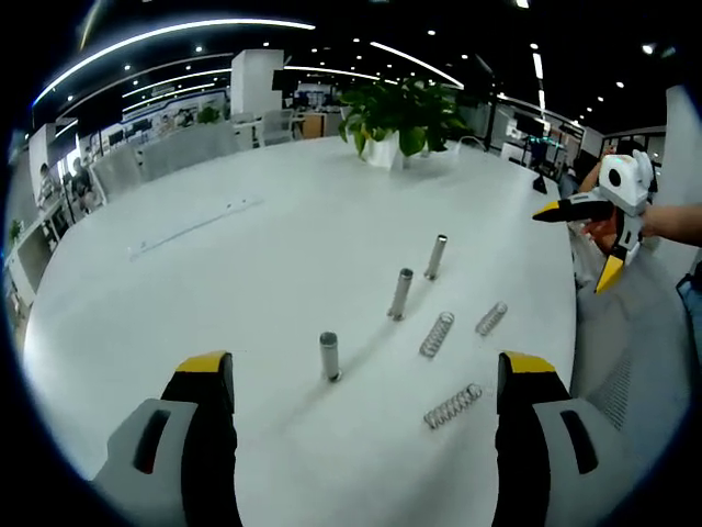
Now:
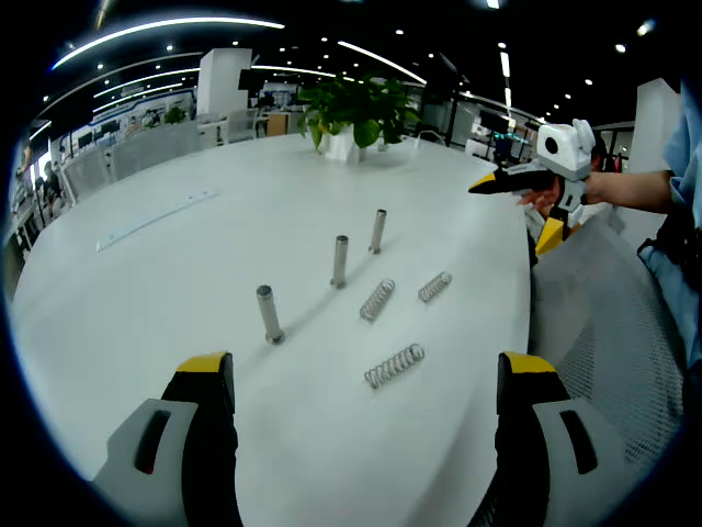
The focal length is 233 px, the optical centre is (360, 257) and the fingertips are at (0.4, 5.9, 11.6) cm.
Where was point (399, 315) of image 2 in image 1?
[457, 351]
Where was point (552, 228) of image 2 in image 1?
[613, 268]
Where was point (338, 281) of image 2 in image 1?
[396, 313]
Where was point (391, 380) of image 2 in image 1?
[450, 421]
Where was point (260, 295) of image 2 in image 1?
[323, 344]
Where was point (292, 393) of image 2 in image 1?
[350, 434]
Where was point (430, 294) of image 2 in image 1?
[487, 328]
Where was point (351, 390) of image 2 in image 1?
[410, 431]
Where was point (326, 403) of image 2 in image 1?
[385, 444]
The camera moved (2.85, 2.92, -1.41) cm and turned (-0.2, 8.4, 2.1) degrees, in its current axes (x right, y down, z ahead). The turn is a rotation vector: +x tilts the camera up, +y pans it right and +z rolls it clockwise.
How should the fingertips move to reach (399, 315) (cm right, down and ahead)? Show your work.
In image 1: (457, 351)
Lens distortion: too large to triangulate
Estimated depth ≈ 22.3 cm
Right of the camera ≈ 3.9 cm
Down from the camera ≈ 5.8 cm
Offset = (right, down, depth) - fingertips = (3.9, 5.8, 22.3) - (0.4, 5.9, 11.6) = (3.5, -0.1, 10.7) cm
Would closing now pinch that exact spot? no
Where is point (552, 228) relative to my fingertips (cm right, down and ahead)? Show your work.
In image 1: (613, 268)
Lens distortion: too large to triangulate
Estimated depth ≈ 18.4 cm
Right of the camera ≈ 20.4 cm
Down from the camera ≈ -3.0 cm
Offset = (right, down, depth) - fingertips = (20.4, -3.0, 18.4) - (0.4, 5.9, 11.6) = (20.0, -8.9, 6.8) cm
Would closing now pinch that exact spot? no
